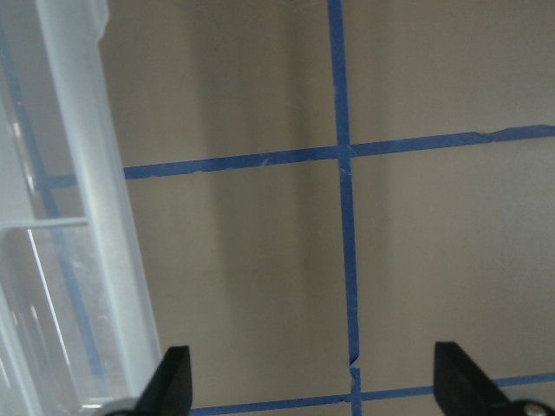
Tell me how far into the scene the point at (427, 191) sits, measured from the camera. -> 32.6 cm
what's the gap in depth from the point at (401, 108) to the point at (371, 380) -> 7.9 cm
Estimate how far from the lens the point at (153, 289) is. -> 34.9 cm
